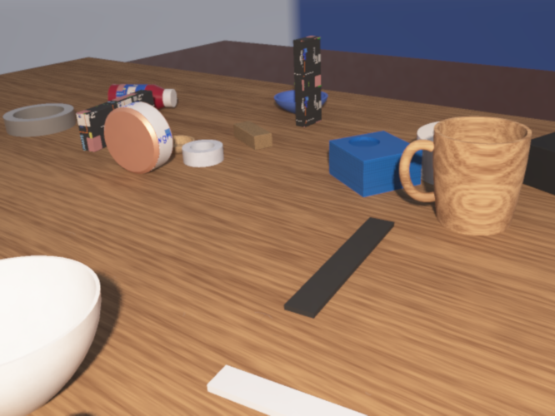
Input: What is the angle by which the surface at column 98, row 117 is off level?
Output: 90°
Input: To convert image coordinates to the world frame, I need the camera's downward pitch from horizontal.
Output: 25°
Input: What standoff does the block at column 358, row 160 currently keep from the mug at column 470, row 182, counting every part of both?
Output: 0.055 m
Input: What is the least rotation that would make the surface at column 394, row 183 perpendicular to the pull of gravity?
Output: 90°
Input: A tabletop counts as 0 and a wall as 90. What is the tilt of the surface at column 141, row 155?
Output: 90°
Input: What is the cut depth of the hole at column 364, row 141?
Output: 0.005 m
